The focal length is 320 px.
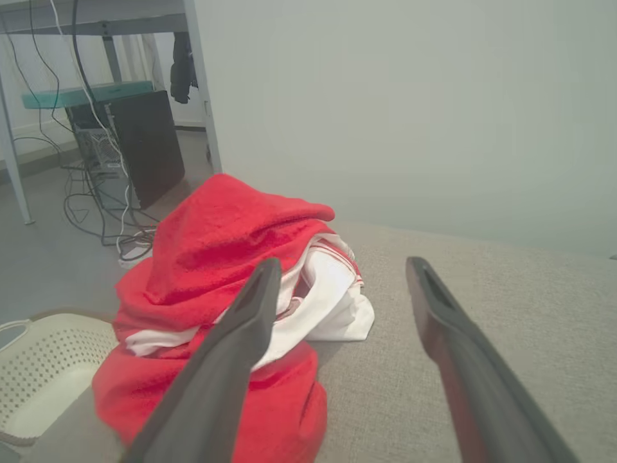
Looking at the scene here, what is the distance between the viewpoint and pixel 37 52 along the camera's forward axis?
1.51 meters

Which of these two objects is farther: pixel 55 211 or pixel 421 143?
pixel 55 211

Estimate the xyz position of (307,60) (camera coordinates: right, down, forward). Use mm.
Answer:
(0, -356, 673)

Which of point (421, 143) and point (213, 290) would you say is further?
point (421, 143)

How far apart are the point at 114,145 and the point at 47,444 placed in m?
1.26

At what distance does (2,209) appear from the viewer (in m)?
1.57

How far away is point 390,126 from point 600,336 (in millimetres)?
538

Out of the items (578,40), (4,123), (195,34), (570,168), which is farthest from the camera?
(4,123)

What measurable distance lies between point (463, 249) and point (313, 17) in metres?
0.54

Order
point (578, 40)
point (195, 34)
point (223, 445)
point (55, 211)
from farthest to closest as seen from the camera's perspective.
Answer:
point (55, 211) > point (195, 34) > point (578, 40) > point (223, 445)

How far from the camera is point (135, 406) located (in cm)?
20.0

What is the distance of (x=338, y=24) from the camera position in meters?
0.62

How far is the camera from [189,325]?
0.710 feet

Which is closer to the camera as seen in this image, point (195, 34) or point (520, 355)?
point (520, 355)

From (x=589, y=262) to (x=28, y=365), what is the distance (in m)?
0.96

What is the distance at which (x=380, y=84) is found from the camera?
0.64m

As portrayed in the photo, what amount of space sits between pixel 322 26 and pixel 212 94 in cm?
30.4

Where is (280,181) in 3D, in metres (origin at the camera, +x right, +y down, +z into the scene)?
(-0.068, -0.126, 0.824)

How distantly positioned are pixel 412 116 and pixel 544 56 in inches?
9.85

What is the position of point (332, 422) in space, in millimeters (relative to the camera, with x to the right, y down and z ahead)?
(16, 132, 209)

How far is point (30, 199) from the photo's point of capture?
5.349 feet

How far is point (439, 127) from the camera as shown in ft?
2.06

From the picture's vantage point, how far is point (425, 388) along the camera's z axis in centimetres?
22.1
